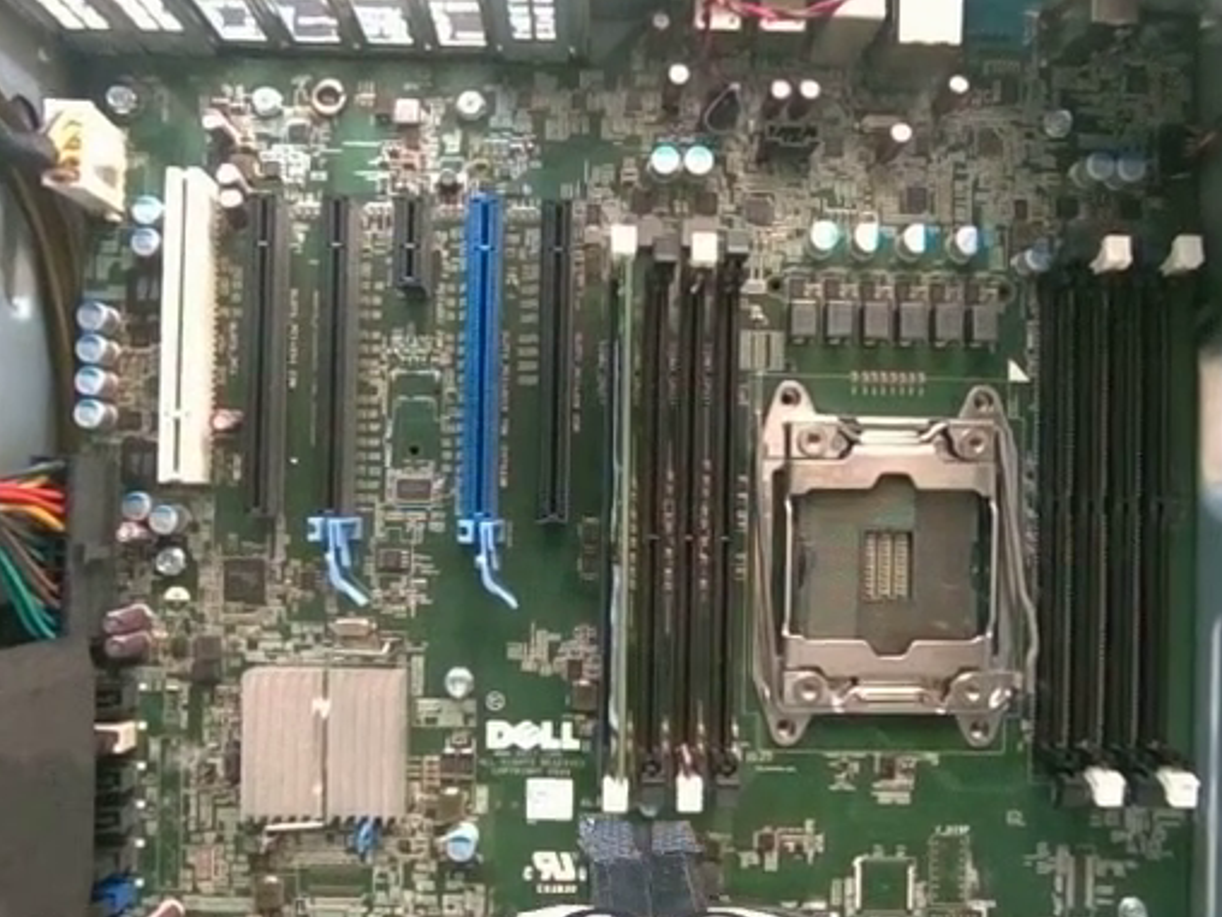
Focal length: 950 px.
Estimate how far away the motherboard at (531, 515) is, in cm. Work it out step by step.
Actual span ~ 30.1 cm
Edge pixels: (121, 514), (1177, 517)
Span in the image = sqrt((1177 - 121)**2 + (517 - 514)**2) = 1056 px
Depth = focal length * actual span / span in the image = 950 * 30.1 / 1056 = 27.1 cm
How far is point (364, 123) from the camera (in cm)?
27.4
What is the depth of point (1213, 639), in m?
0.27
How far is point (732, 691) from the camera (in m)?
0.27
